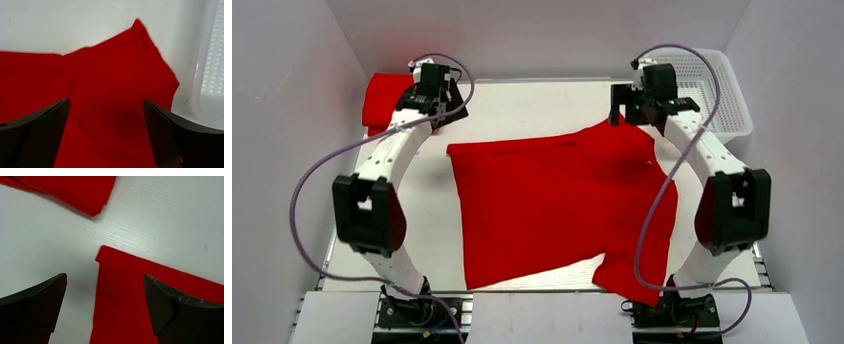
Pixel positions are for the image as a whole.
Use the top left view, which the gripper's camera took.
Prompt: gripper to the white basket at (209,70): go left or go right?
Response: right

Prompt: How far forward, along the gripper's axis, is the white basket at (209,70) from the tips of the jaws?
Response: 12.1cm

